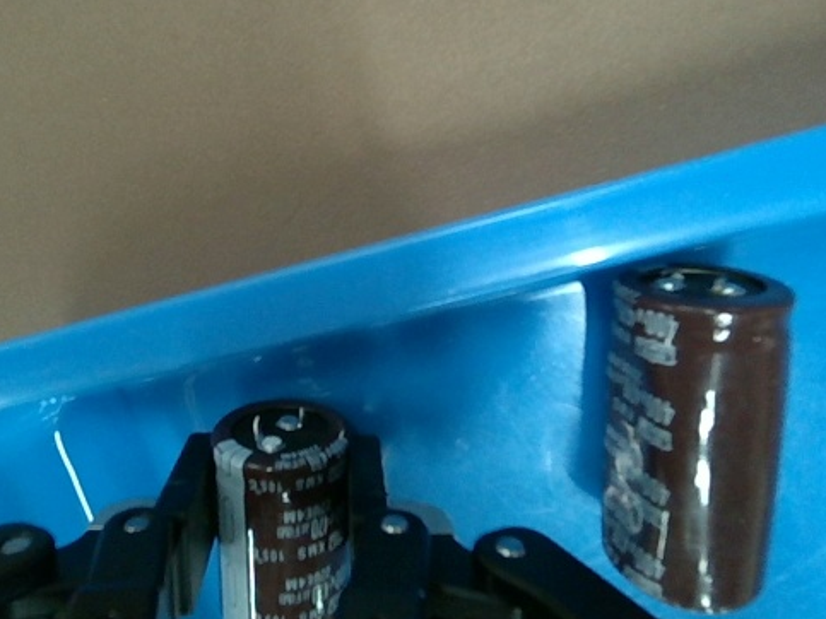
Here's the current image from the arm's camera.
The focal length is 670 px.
Q1. longest dimension the spare capacitor located at (696, 428)
Report lengths in cm.
A1. That's around 6.7 cm.

Q2. depth from camera for the upright electrolytic capacitor located at (277, 515)
Report lengths in cm.
A2. Approximately 13.0 cm.

Q3. How far is the upright electrolytic capacitor located at (277, 515) located from the spare capacitor located at (696, 428), in cm?
A3. roughly 8.1 cm

